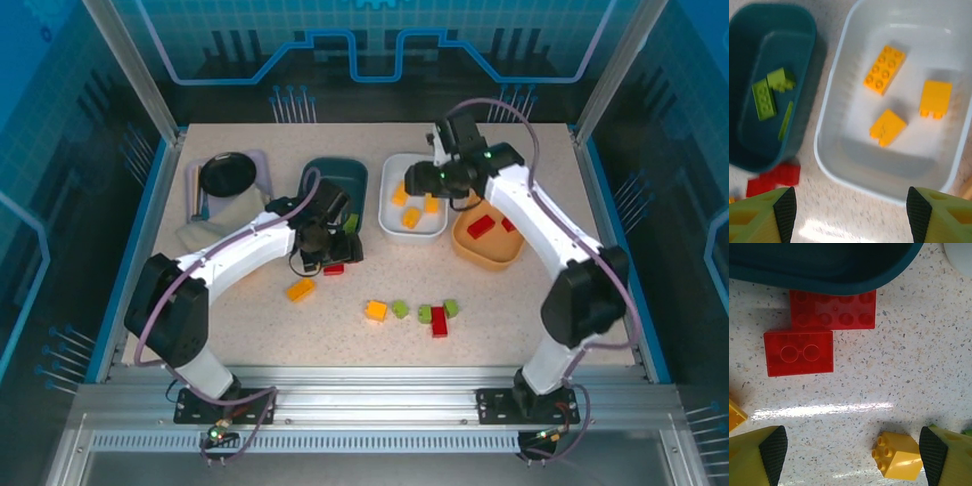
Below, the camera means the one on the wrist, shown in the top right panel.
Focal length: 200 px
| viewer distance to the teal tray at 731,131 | 0.350 metres. |
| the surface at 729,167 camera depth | 0.366 metres. |
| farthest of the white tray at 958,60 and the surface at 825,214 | The surface at 825,214. |
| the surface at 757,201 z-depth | 0.073 metres. |
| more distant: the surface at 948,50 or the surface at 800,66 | The surface at 800,66. |
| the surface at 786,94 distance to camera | 0.339 metres. |
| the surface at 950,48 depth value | 0.266 metres. |
